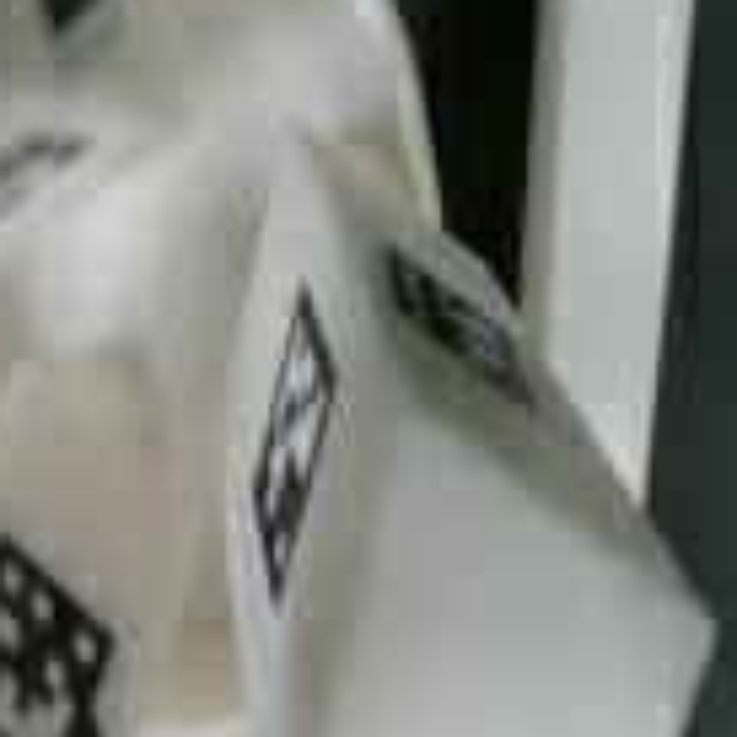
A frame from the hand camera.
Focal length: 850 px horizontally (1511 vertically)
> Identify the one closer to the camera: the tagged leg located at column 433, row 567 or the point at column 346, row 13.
the tagged leg located at column 433, row 567
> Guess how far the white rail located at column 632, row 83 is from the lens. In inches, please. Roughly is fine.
~5 inches
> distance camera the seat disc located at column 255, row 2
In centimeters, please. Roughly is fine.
~16 centimeters
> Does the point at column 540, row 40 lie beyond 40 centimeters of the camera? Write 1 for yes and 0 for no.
0
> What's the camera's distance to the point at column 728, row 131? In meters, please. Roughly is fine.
~0.17 meters
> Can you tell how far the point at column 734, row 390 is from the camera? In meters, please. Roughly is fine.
~0.18 meters
